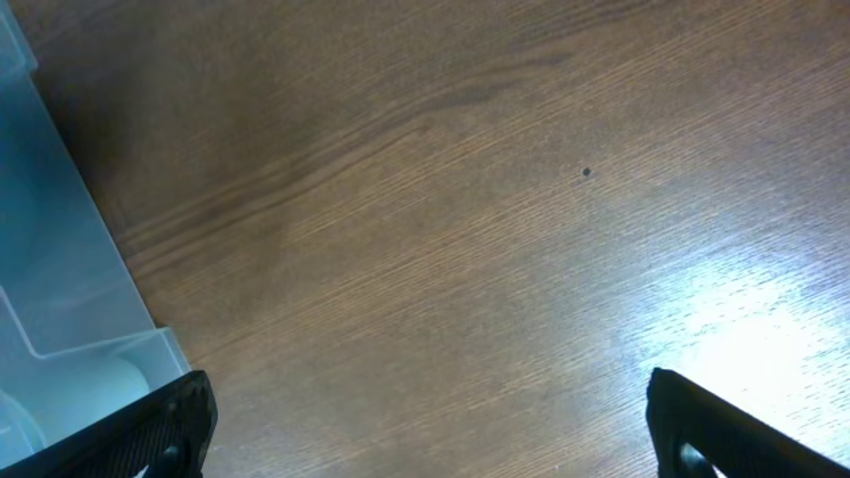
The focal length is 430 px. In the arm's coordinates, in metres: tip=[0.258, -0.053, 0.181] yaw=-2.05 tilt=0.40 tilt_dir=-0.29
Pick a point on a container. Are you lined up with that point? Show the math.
Container: at (86, 353)
Where the gripper would land: (446, 280)
Gap right in the picture ≈ -0.221 m
Gap up in the picture ≈ -0.044 m
Picture right, in the arm's axes = (cos(yaw), sin(yaw)) = (cos(-2.05), sin(-2.05)) = (-0.461, -0.887)
Picture up, in the arm's axes = (-sin(yaw), cos(yaw)) = (0.887, -0.461)
Move = gap right × picture right + gap up × picture up = -0.221 × (-0.461, -0.887) + (-0.044) × (0.887, -0.461) = (0.063, 0.216) m
Goal = tip + move = (0.258, -0.053) + (0.063, 0.216) = (0.321, 0.163) m
Distance to move = √(0.063² + 0.216²) = 0.225 m
Lined up (within 0.02 m)? 0.225 ≥ 0.02, so no
